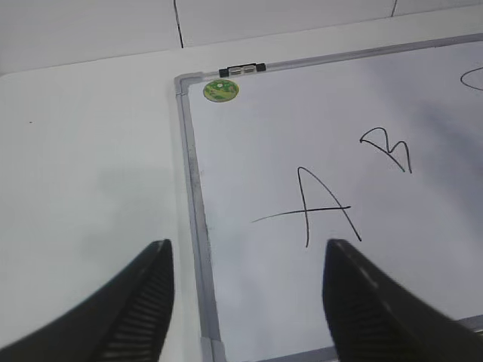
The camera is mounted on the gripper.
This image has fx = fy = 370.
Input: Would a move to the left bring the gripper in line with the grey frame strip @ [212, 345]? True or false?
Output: true
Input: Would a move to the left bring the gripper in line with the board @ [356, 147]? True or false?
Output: false
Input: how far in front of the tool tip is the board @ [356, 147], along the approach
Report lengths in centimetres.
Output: 36.1 centimetres
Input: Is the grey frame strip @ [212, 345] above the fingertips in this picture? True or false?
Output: false
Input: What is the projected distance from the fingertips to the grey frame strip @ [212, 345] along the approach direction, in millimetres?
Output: 155 millimetres
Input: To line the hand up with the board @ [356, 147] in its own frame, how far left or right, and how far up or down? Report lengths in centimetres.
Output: right: 14.5 centimetres; down: 7.5 centimetres
